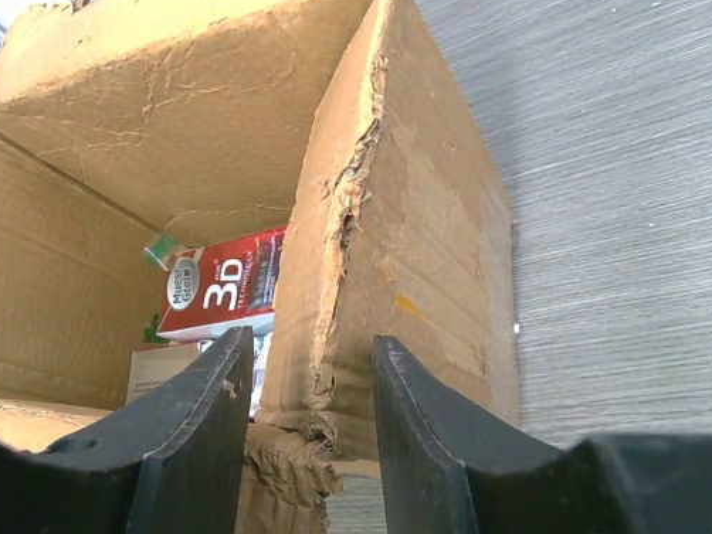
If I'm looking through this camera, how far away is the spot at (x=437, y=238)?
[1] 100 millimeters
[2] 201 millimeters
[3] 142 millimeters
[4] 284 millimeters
[2]
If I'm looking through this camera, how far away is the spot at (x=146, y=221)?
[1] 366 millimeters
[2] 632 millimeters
[1]
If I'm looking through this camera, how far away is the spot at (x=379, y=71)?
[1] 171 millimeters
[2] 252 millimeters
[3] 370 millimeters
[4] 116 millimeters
[1]
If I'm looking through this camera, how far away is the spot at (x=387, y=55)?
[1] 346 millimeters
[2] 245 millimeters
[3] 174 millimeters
[3]
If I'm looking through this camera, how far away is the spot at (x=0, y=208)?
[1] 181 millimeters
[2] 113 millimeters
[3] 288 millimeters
[3]
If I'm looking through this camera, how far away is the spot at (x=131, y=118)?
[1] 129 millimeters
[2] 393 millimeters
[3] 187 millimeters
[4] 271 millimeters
[4]
